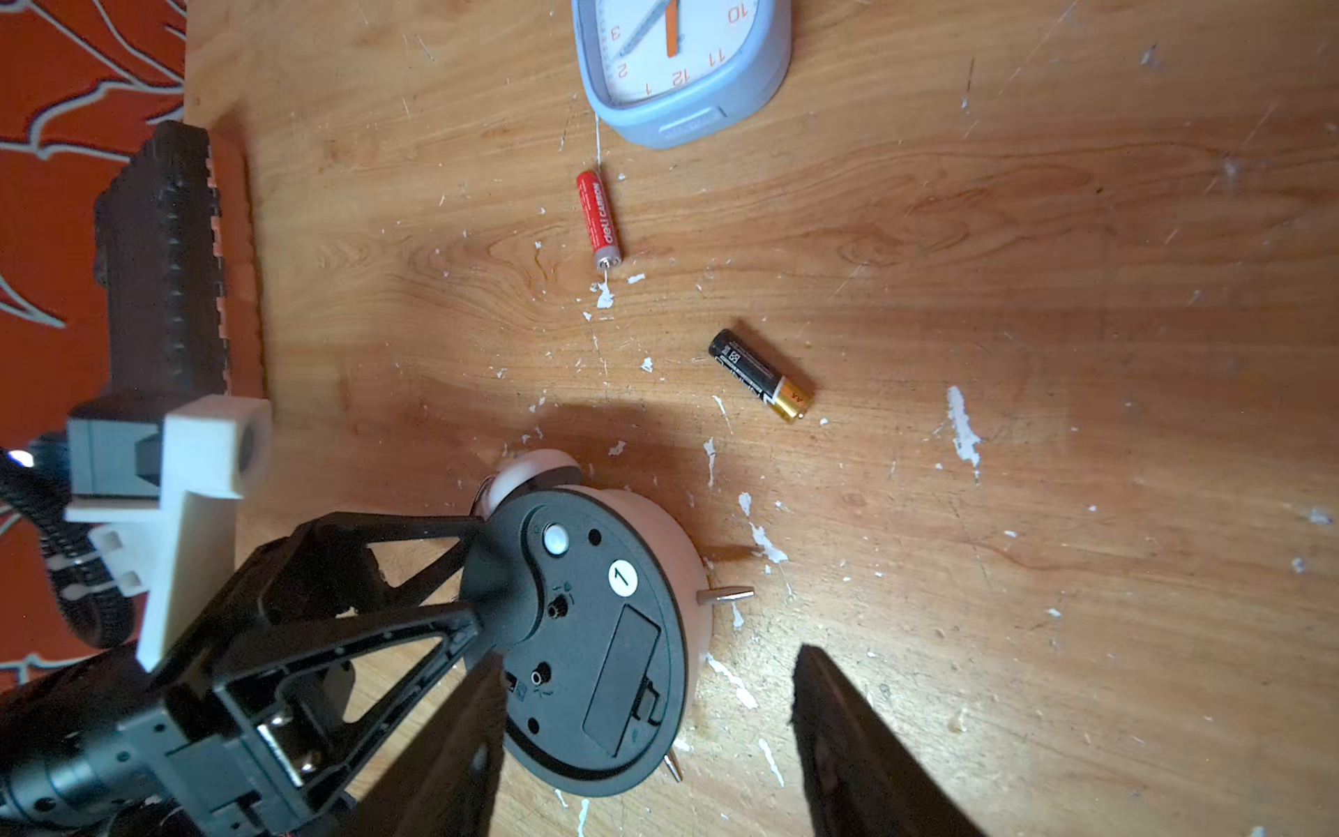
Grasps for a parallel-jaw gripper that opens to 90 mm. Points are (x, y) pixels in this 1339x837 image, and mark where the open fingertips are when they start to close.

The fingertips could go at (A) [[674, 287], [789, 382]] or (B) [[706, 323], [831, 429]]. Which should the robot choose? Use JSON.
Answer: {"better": "B", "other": "finger_hits_object"}

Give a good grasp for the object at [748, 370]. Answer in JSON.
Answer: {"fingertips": [[737, 409], [787, 342]]}

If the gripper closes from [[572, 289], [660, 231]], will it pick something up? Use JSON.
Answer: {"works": true}

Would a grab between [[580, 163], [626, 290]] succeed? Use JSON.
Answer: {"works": true}

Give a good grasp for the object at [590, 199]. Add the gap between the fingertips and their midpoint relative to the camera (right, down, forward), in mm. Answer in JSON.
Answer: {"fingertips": [[581, 236], [632, 208]], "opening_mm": 34, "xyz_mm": [-26, -92, 251]}

